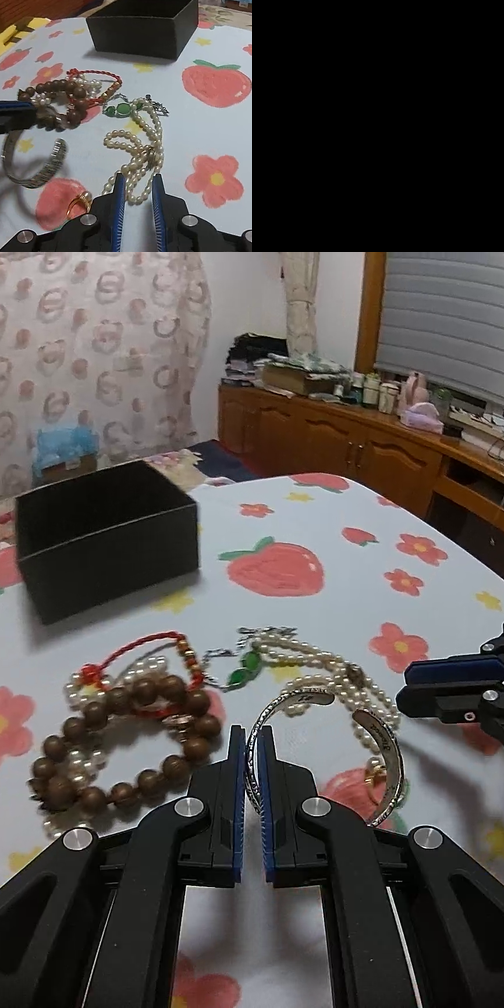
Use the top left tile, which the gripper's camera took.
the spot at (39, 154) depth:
18.6 cm
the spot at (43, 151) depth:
18.8 cm
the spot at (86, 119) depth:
20.4 cm
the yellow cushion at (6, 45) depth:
64.2 cm
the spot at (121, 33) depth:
25.1 cm
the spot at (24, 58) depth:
35.5 cm
